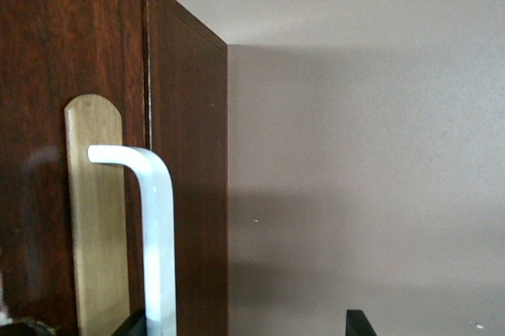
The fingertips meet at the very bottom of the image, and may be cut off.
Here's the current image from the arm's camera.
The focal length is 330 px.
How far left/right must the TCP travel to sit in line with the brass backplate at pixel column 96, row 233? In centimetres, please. 6.6 centimetres to the left
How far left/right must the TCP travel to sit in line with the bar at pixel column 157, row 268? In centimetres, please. 3.7 centimetres to the left
